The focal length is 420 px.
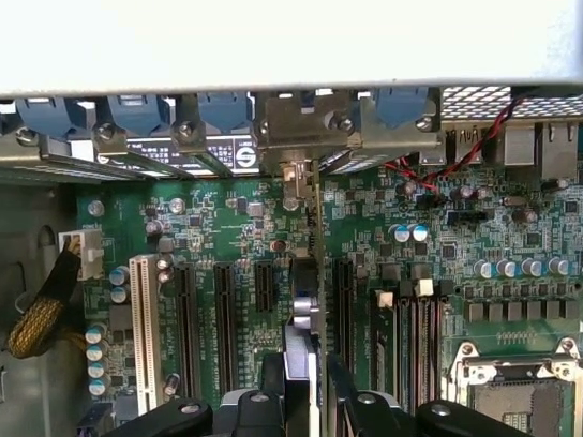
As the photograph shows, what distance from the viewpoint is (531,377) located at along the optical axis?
0.752 ft

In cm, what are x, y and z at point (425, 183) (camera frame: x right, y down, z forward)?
(6.7, -1.7, 21.4)

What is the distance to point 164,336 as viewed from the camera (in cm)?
21.6

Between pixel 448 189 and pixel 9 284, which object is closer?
pixel 9 284

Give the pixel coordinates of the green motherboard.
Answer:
[240, 243]

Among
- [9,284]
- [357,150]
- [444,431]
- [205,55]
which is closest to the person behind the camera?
[205,55]

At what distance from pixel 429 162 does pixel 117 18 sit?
0.172m

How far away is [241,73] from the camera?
66 mm

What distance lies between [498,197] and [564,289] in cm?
6.2

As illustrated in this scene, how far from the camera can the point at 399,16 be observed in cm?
6.8

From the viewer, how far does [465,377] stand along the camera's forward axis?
8.88 inches

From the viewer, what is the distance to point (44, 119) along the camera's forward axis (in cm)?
9.4

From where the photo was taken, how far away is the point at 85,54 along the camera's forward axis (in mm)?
63

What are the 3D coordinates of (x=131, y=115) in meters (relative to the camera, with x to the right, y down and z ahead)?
(-0.036, -0.023, 0.094)

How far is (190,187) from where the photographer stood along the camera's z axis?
0.708 ft

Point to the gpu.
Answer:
(303, 404)

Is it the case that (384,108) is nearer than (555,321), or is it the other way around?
(384,108)

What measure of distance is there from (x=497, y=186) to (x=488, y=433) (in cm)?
16.3

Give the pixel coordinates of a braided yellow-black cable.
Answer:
(42, 313)

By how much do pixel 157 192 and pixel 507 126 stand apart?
6.70 inches
